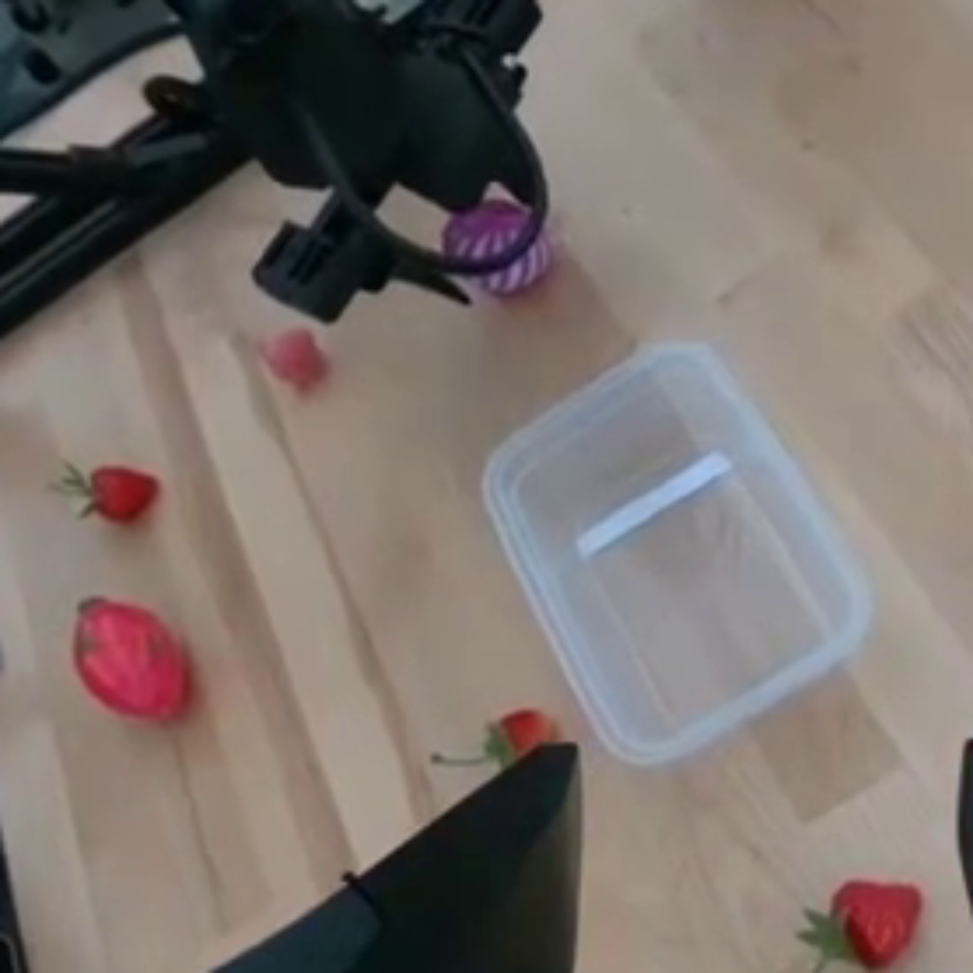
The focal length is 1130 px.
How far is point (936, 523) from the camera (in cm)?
48.7
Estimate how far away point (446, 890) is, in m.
0.07
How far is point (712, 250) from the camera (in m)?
0.58
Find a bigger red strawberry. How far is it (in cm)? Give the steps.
Position in the image: (131, 659)
Edge pixels: (75, 659), (187, 659)
Size in pixels = 187 - 75 = 112 px
Actual size ≈ 5.3 cm
Depth = focal length * actual size / size in pixels = 1130 * 5.3 / 112 = 53.5 cm
